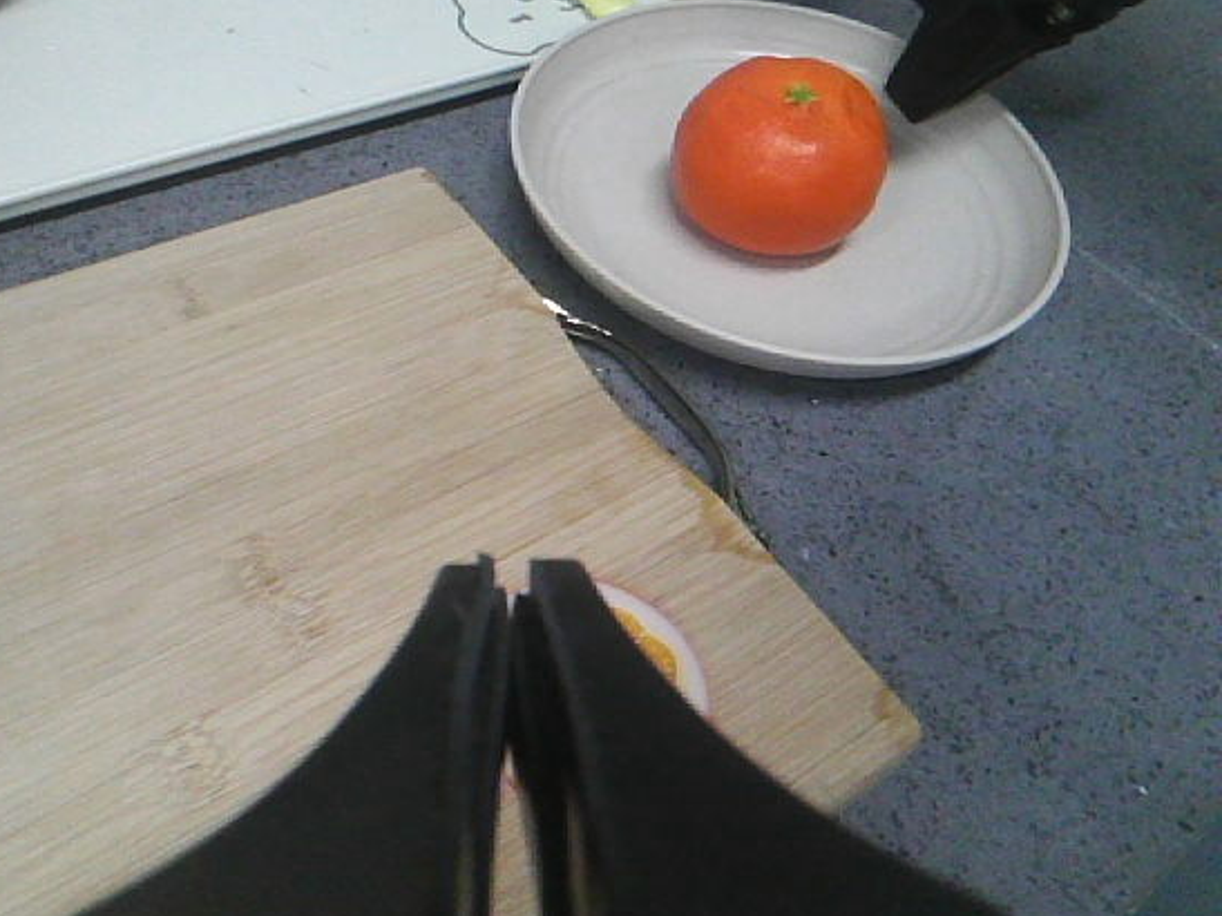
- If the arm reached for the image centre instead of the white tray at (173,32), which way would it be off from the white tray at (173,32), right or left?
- right
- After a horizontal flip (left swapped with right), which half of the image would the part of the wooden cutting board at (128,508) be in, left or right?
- right
